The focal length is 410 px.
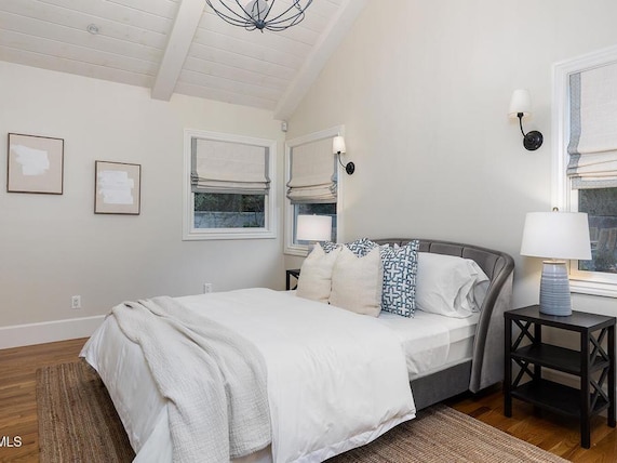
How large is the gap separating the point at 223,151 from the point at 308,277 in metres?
2.36

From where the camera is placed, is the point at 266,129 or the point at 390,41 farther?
the point at 266,129

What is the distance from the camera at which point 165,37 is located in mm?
3829

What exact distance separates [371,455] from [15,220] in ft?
11.7

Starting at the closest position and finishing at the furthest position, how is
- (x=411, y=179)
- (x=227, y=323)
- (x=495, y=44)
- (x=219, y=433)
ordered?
(x=219, y=433) → (x=227, y=323) → (x=495, y=44) → (x=411, y=179)

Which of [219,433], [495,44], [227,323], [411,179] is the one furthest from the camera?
[411,179]

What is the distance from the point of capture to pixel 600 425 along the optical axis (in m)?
2.31

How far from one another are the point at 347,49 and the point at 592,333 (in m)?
3.36

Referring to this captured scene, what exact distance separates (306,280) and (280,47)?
8.44 feet

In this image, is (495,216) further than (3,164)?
No

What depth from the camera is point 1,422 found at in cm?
238

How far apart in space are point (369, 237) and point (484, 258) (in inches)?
52.2

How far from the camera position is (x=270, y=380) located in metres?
1.72

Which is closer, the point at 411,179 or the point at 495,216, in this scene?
the point at 495,216

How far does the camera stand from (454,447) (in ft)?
6.82

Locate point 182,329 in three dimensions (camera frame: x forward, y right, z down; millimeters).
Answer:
(2114, -639, 495)

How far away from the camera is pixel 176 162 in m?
4.53

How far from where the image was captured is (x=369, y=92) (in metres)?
4.01

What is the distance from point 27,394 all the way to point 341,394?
7.24 ft

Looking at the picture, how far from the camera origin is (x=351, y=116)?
4.22m

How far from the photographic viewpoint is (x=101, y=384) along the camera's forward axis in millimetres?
2905

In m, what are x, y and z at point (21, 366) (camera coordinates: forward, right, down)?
(3.29, -2.24, 1.05)

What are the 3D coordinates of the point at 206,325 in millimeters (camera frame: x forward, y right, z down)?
(2237, -544, 502)
